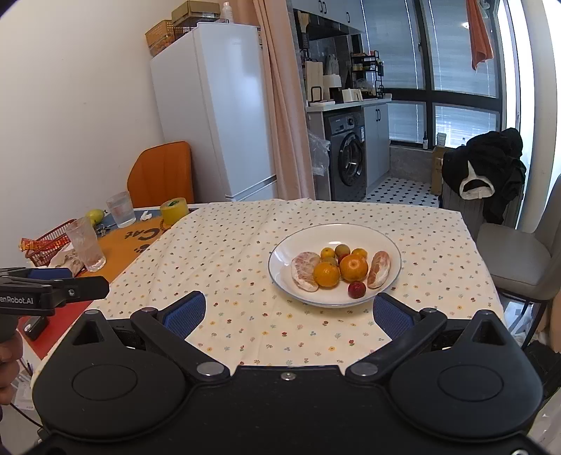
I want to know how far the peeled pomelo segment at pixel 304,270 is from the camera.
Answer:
Looking through the camera, the peeled pomelo segment at pixel 304,270 is about 40.9 centimeters away.
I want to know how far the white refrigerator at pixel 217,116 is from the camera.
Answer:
Looking through the camera, the white refrigerator at pixel 217,116 is about 104.8 centimeters away.
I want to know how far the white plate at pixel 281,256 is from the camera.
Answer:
Looking through the camera, the white plate at pixel 281,256 is about 44.0 centimeters away.
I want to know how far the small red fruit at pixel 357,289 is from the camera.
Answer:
Looking through the camera, the small red fruit at pixel 357,289 is about 35.6 centimeters away.
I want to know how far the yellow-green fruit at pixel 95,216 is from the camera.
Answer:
Looking through the camera, the yellow-green fruit at pixel 95,216 is about 77.1 centimeters away.
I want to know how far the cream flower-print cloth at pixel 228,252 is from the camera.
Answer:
Looking through the camera, the cream flower-print cloth at pixel 228,252 is about 52.0 centimeters away.
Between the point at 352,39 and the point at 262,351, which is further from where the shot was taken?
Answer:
When the point at 262,351 and the point at 352,39 are compared by camera distance, the farther is the point at 352,39.
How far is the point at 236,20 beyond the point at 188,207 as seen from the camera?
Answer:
Along the optical axis, the point at 236,20 lies beyond the point at 188,207 by 28.8 centimeters.
